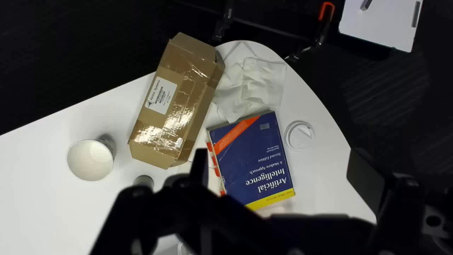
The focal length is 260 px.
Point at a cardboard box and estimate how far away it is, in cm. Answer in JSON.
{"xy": [191, 68], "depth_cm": 61.2}
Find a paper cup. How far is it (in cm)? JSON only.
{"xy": [90, 157], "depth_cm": 61.9}
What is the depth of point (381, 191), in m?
0.13
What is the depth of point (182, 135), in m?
0.62
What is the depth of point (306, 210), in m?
0.77
